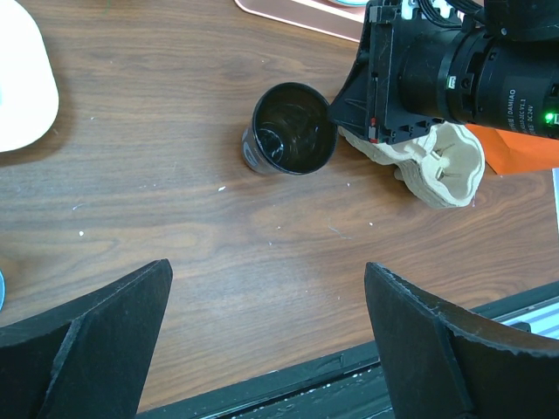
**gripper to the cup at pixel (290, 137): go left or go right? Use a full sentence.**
Relative to my fingers, the cup at pixel (290, 137) is on my right.

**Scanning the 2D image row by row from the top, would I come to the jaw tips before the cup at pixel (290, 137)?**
No.

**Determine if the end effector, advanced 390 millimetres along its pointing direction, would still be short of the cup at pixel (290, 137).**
No

